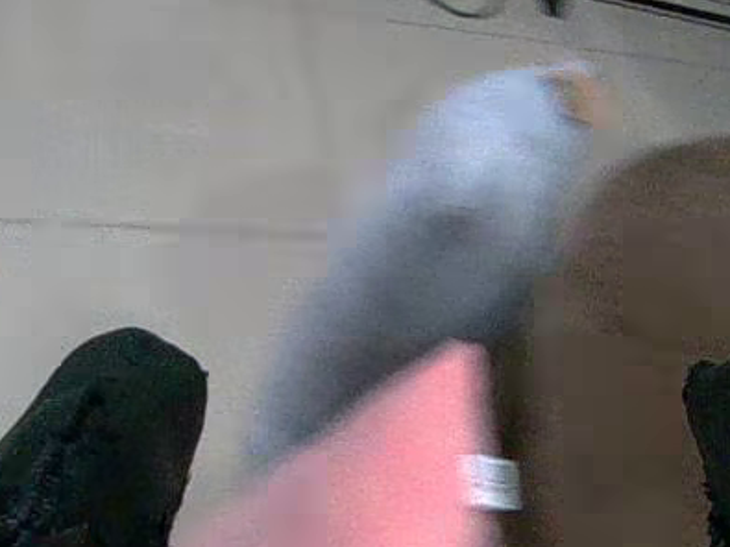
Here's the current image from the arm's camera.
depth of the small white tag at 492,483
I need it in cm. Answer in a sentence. The small white tag at 492,483 sits 36.7 cm from the camera.
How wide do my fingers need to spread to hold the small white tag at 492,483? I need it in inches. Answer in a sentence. Measured across, the small white tag at 492,483 comes to 1.0 in.
